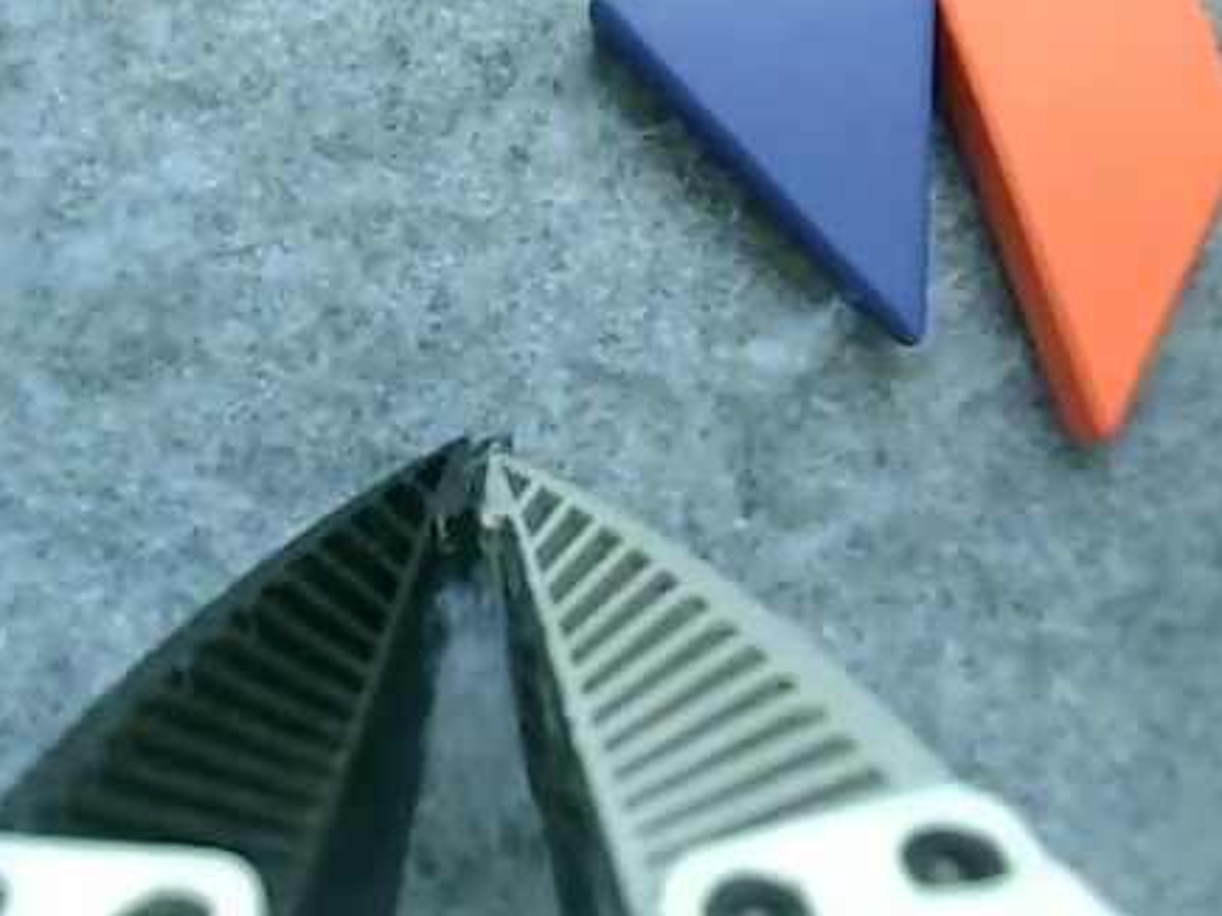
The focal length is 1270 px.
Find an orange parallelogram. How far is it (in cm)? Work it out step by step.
Location: (1088, 91)
Edges: (950, 121), (1210, 23)
Size in the image = √((1210 - 950)² + (121 - 23)²) = 278 px
Real size ≈ 2.7 cm
Distance = focal length × real size / size in the image = 1270 × 2.7 / 278 = 12.3 cm
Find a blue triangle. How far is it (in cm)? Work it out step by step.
Location: (773, 9)
Edges: (591, 7), (933, 17)
Size in the image = √((933 - 591)² + (17 - 7)²) = 342 px
Real size ≈ 3.4 cm
Distance = focal length × real size / size in the image = 1270 × 3.4 / 342 = 12.6 cm
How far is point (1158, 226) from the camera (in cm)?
12.7
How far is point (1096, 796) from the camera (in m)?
0.132
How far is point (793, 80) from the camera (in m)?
0.125
